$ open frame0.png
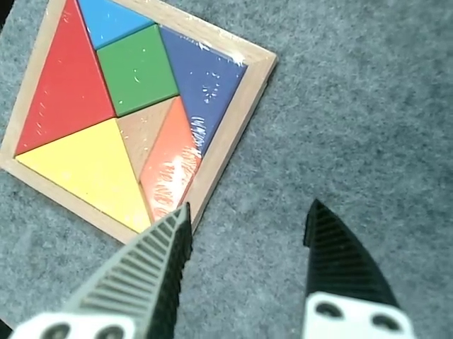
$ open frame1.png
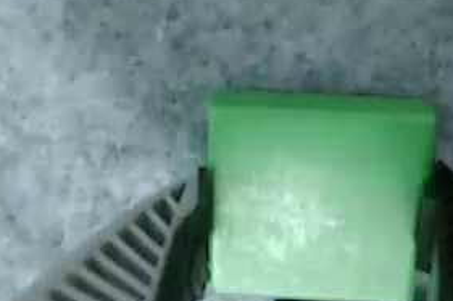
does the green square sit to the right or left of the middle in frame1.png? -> Right.
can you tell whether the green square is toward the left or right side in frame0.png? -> Left.
